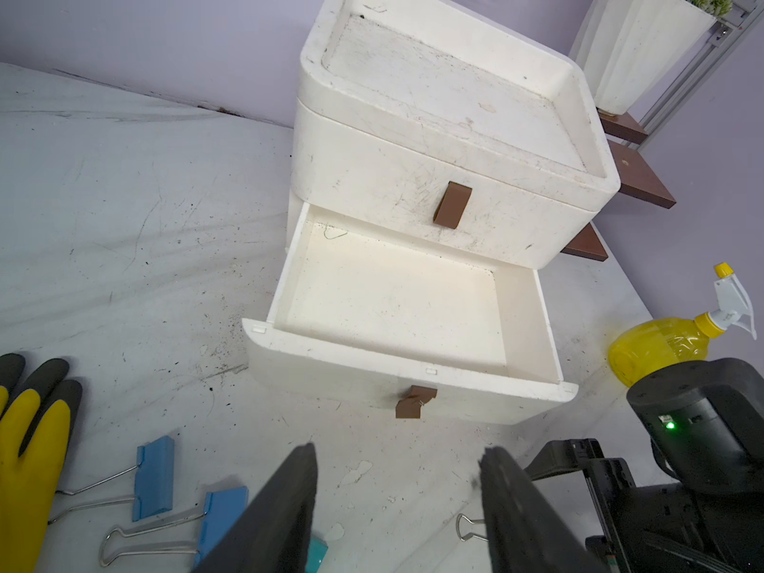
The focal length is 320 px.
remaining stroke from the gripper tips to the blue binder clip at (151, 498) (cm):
9.0
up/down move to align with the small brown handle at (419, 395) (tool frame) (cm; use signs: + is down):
9.6
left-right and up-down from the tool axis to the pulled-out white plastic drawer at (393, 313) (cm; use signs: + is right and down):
[-1.1, 8.9]
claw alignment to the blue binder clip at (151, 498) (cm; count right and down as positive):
[-19.8, 16.7]
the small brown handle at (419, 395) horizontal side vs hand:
right
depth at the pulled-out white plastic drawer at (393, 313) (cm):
33.1
